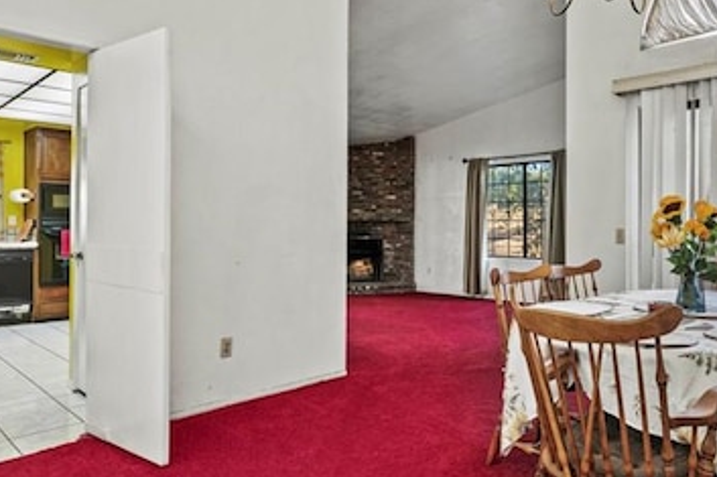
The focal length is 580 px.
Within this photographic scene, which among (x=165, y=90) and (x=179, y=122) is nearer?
(x=165, y=90)

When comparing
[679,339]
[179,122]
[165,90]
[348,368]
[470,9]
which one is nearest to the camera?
[679,339]

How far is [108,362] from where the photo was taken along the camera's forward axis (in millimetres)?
3161

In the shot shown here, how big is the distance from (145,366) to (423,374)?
6.45 ft

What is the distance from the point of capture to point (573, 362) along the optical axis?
1.60 metres

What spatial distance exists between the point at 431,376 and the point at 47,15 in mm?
3029

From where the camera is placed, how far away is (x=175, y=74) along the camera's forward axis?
344cm

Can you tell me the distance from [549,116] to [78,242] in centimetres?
584

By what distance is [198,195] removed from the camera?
3.52 m

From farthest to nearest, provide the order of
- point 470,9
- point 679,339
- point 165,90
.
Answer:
1. point 470,9
2. point 165,90
3. point 679,339

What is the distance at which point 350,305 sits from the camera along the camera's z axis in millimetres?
7891

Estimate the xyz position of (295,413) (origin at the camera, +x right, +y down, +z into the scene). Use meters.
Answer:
(-0.33, 0.99, 3.43)

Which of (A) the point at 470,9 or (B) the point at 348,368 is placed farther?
(A) the point at 470,9

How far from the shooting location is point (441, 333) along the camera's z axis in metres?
5.69

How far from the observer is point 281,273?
12.8ft

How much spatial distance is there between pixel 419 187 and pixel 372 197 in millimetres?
767

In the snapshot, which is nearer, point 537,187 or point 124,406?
point 124,406

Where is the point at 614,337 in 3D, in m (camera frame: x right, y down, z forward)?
(0.62, 0.24, 1.32)

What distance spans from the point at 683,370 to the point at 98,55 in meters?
3.05

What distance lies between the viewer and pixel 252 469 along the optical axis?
8.79ft

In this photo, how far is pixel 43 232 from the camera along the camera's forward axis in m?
6.86

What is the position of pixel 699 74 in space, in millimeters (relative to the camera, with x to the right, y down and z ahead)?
(2129, -1029, 3308)

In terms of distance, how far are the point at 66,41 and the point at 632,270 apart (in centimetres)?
352
